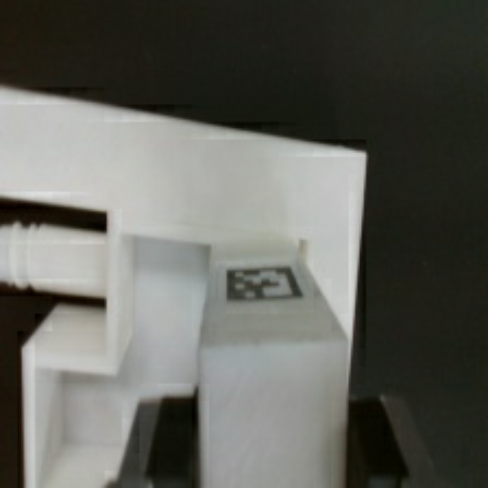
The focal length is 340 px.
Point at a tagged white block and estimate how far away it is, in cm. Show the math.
Pixel: (273, 349)
Opposite edges: (201, 364), (347, 364)
Size in the image = 347 - 201 = 146 px
Physical size ≈ 2.9 cm
Distance from the camera = focal length · physical size / size in the image = 340 · 2.9 / 146 = 6.8 cm
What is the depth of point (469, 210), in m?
0.162
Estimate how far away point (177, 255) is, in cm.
15.3
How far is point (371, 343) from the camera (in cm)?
16.7
